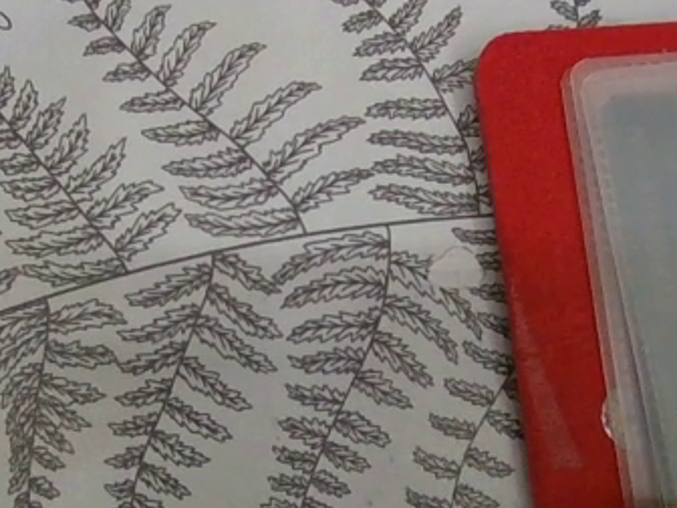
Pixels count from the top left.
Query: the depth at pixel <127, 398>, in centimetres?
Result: 10.1 cm
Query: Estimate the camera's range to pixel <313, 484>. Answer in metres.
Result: 0.102 m
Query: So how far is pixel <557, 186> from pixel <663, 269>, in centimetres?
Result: 1.8 cm
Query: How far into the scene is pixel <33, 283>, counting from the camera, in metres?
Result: 0.102 m
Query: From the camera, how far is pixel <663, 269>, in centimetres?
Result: 11.2 cm
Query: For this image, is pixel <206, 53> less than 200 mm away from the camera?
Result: Yes
